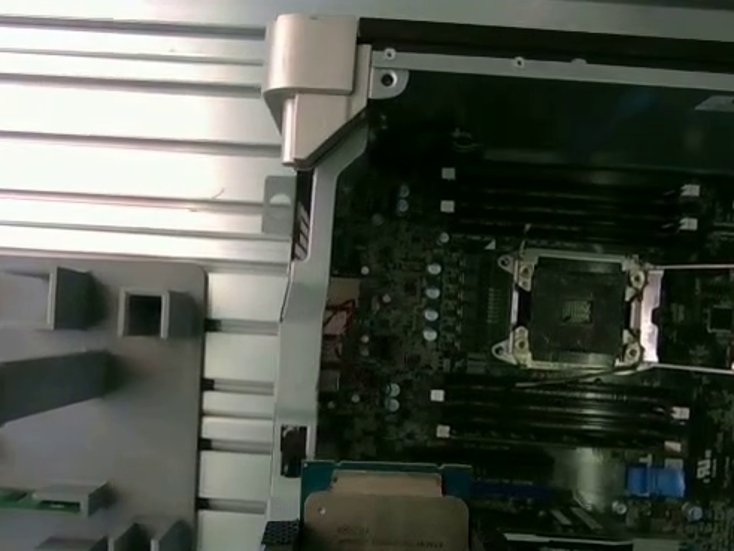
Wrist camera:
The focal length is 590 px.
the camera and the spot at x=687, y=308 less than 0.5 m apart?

Yep.

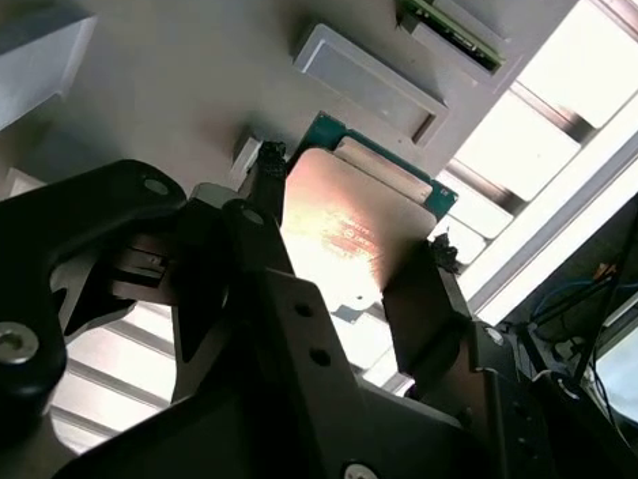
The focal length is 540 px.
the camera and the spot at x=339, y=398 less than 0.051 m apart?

Nope.

